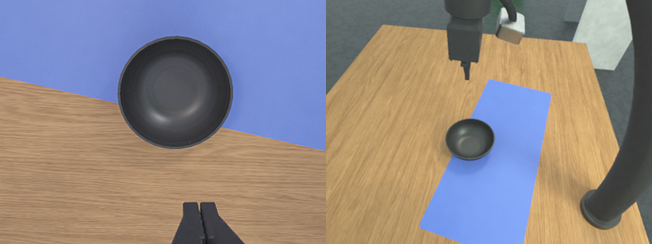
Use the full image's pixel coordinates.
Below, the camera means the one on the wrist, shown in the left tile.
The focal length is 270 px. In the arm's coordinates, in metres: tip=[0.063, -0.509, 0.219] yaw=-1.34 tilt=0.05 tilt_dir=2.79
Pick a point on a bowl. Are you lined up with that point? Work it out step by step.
Bowl: pixel (175, 92)
Going straight down, the gripper lands at: (179, 88)
Offset right in the picture ≈ -0.006 m
Offset up in the picture ≈ -0.005 m
Picture right, in the arm's axes = (cos(yaw), sin(yaw)) = (cos(-1.34), sin(-1.34)) = (0.229, -0.973)
Picture up, in the arm's axes = (-sin(yaw), cos(yaw)) = (0.973, 0.229)
Move = offset right × picture right + offset up × picture up = -0.006 × (0.229, -0.973) + (-0.005) × (0.973, 0.229) = (-0.006, 0.005) m
New position = tip + move = (0.063, -0.509) + (-0.006, 0.005) = (0.057, -0.504) m
Length of the move = √((-0.006)² + 0.005²) = 0.008 m
Lined up (within 0.02 m)? 0.008 < 0.02, so yes
